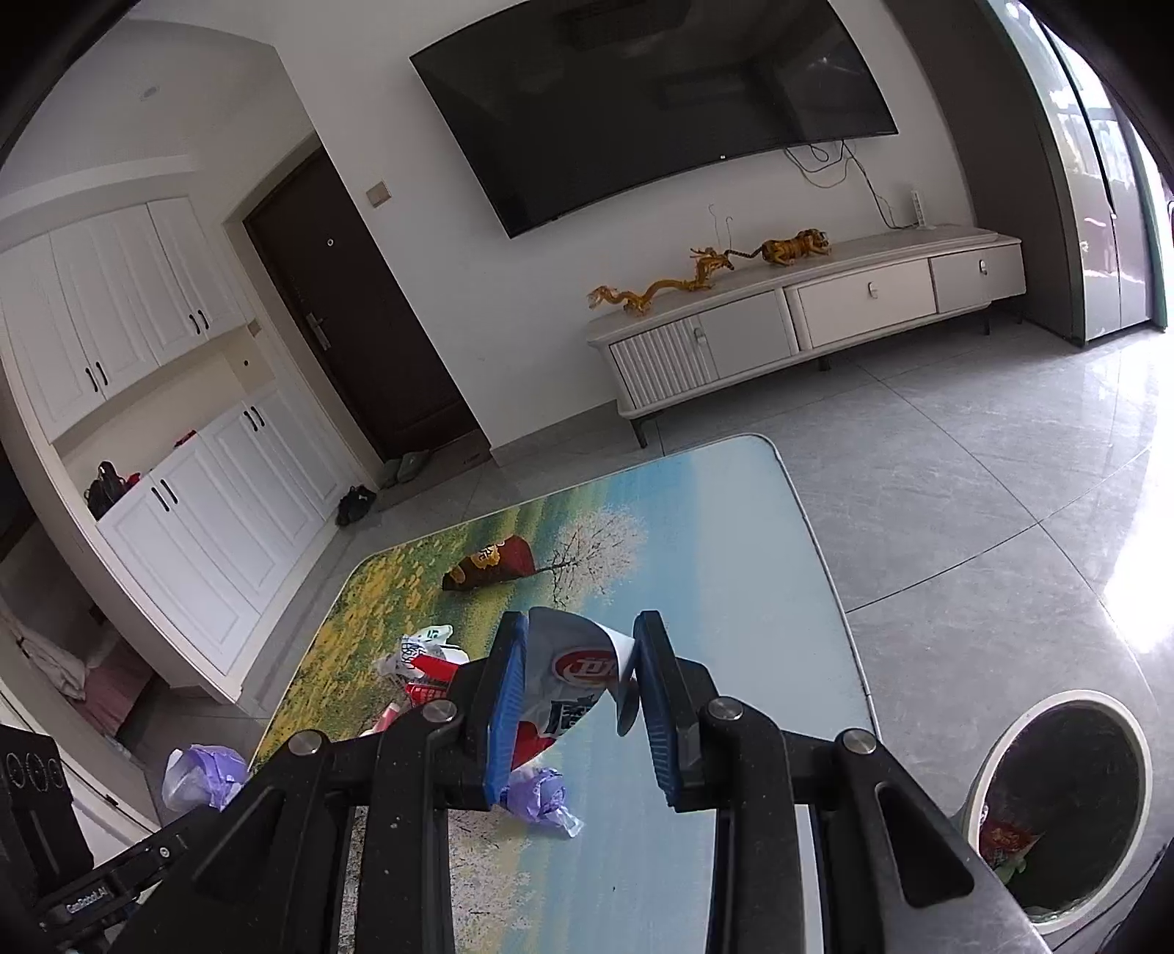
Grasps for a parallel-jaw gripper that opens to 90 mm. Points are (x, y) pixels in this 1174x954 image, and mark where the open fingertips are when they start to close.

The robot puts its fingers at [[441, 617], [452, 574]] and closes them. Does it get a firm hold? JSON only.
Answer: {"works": false, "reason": "off_balance"}

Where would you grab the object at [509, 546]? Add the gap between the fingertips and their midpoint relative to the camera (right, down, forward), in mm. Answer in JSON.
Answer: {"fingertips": [[489, 594], [536, 539]], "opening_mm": 76, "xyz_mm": [-64, 53, 430]}

